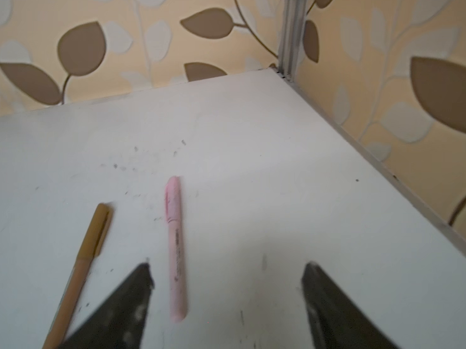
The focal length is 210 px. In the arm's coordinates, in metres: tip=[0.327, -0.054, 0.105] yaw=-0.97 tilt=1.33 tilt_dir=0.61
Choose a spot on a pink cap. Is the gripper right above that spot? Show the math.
Pink cap: at (173, 200)
Where the gripper would land: (231, 333)
Gap right in the image: about -0.063 m
Gap up in the image: about 0.115 m
Image right, in the arm's axes = (cos(yaw), sin(yaw)) = (cos(-0.97), sin(-0.97)) = (0.565, -0.825)
Image up, in the arm's axes = (-sin(yaw), cos(yaw)) = (0.825, 0.565)
Move = gap right * image right + gap up * image up = -0.063 * (0.565, -0.825) + 0.115 * (0.825, 0.565) = (0.059, 0.117) m
New position = tip + move = (0.327, -0.054) + (0.059, 0.117) = (0.386, 0.063) m
Distance to move = sqrt(0.059^2 + 0.117^2) = 0.131 m
Lined up (within 0.02 m)? 0.131 >= 0.02, so no
